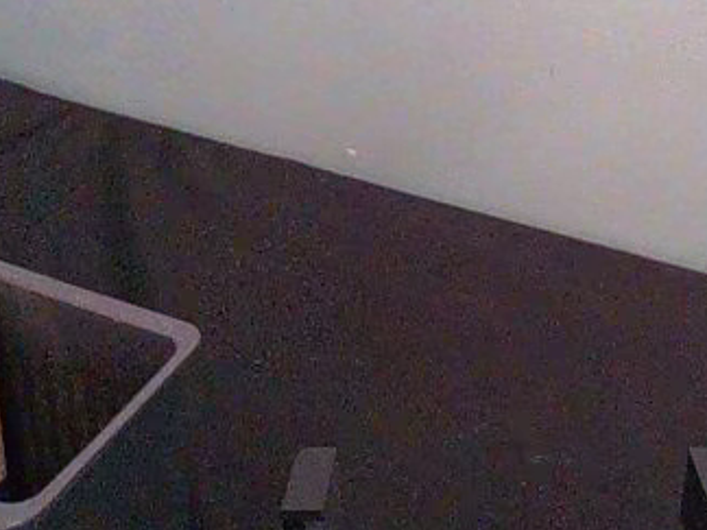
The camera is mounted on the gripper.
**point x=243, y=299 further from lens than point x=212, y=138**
No

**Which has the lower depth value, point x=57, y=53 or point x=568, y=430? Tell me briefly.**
Point x=568, y=430 is in front.

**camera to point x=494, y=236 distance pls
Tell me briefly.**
Depth: 17.0 inches.

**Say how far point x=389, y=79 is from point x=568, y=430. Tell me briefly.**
I'd say 8.2 inches.

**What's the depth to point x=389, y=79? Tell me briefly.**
It's roughly 17.5 inches from the lens.

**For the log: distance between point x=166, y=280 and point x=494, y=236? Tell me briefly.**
6.2 inches or so.

